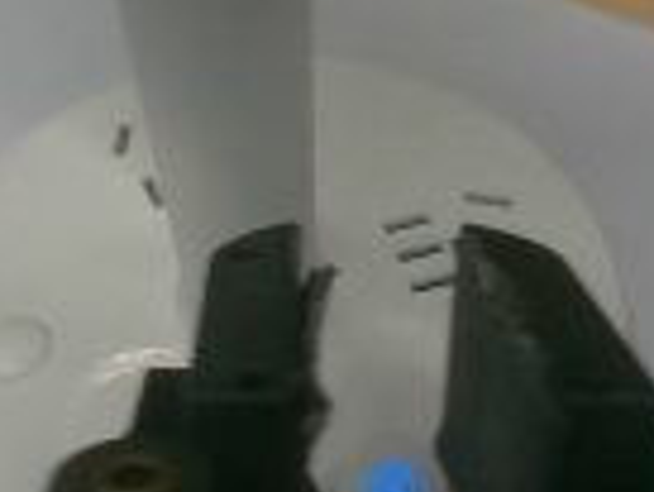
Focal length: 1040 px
line length pixel 288,269 to pixel 436,246 (centimetres):
7.6
pixel 288,269 z-depth (centimetres):
9.6
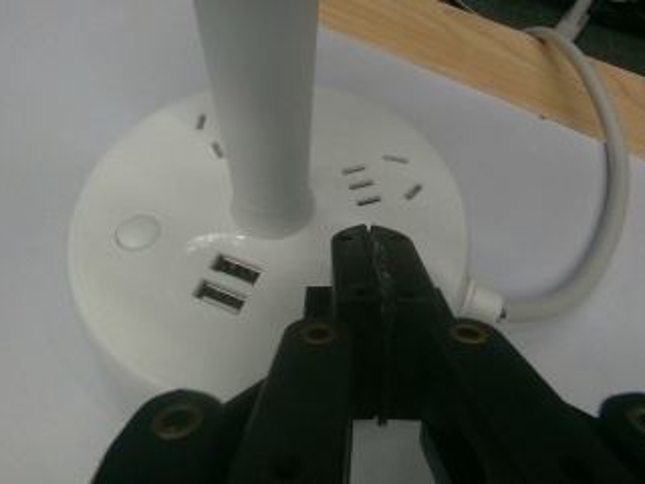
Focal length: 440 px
line length pixel 172,21 to pixel 25,119 (centimetres):
9.0
pixel 172,21 z-depth (centimetres):
22.6
